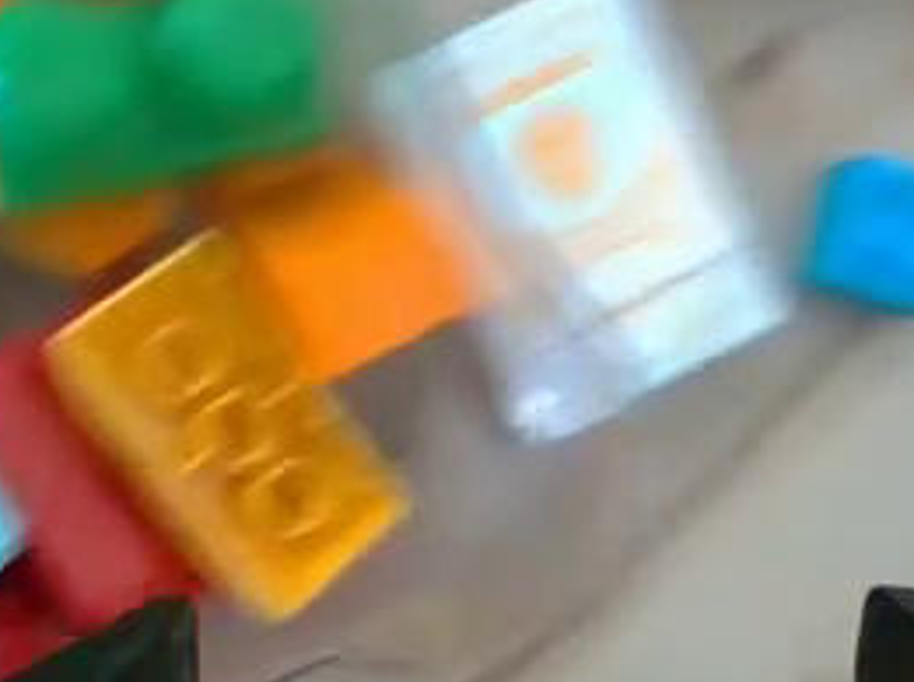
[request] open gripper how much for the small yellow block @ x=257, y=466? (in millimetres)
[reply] The estimated width of the small yellow block @ x=257, y=466 is 35 mm.
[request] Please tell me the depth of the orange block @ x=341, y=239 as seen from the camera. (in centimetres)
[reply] The depth of the orange block @ x=341, y=239 is 20.8 cm.
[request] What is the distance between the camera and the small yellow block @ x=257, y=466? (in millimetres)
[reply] The small yellow block @ x=257, y=466 sits 205 mm from the camera.
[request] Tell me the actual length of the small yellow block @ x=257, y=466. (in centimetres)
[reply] A ruler laid along the small yellow block @ x=257, y=466 would read about 6.4 cm.
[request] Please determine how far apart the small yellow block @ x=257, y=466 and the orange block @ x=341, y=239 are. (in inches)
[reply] As the crow flies, the small yellow block @ x=257, y=466 to the orange block @ x=341, y=239 is 1.7 in.
